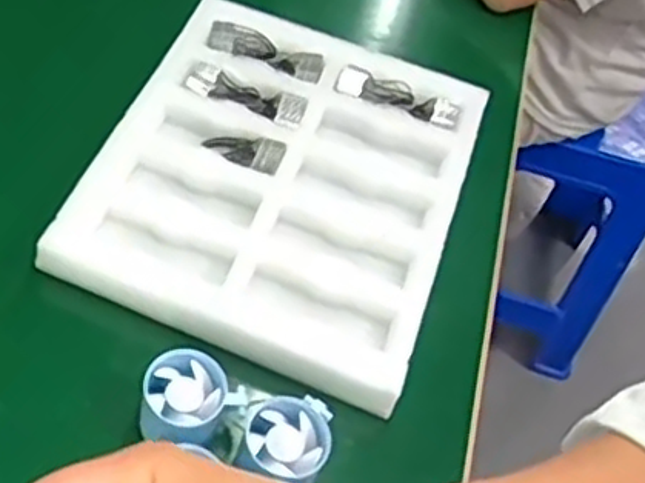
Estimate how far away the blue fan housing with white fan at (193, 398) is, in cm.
60.6
